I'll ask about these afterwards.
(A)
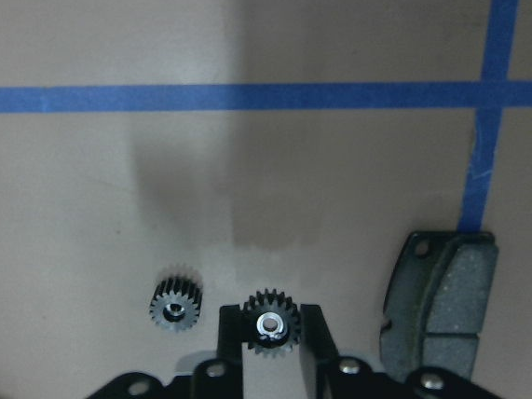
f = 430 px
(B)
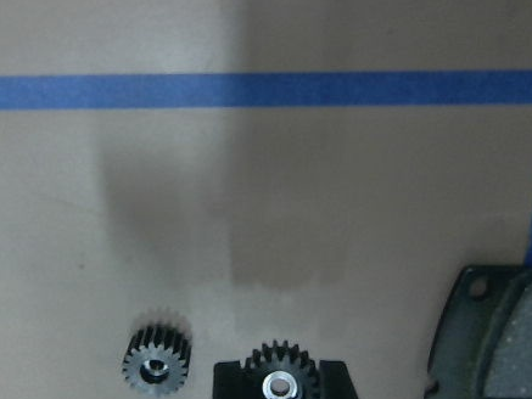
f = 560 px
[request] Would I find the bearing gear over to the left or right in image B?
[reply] Left
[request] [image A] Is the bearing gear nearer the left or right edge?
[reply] Left
